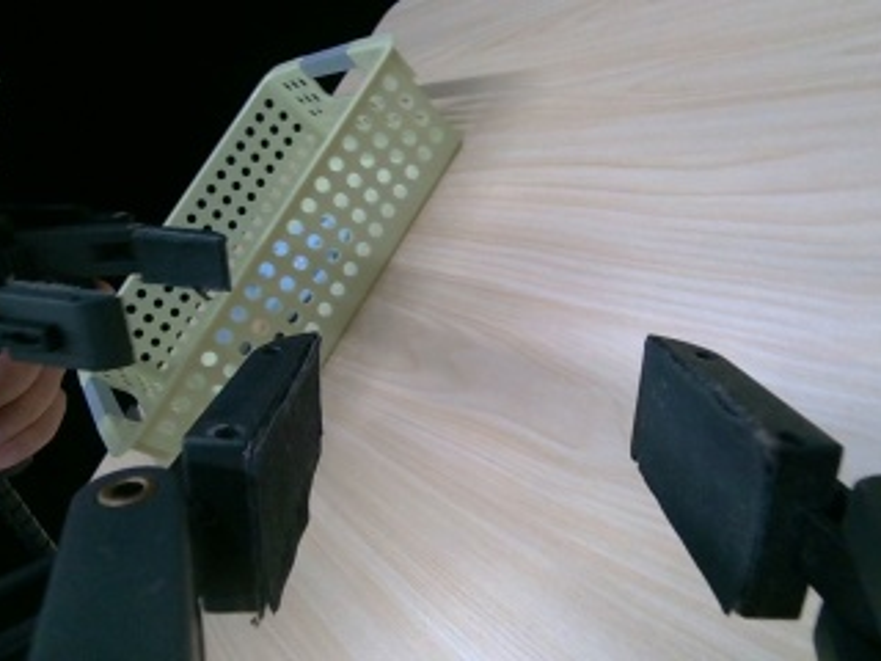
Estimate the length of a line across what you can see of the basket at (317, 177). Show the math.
Real span ≈ 27.2 cm
Edge pixels: (136, 451), (400, 61)
Span in pixels = √((400 − 136)² + (451 − 61)²) = 471 px
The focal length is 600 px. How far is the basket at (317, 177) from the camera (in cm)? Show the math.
Depth = focal length × real span / span in pixels = 600 × 27.2 / 471 = 34.6 cm
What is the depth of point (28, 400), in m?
0.25
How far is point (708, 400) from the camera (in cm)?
8.0
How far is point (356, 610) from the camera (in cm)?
27.0
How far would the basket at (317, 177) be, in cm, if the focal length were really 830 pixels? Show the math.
Depth = focal length × real span / span in pixels = 830 × 27.2 / 471 = 47.9 cm
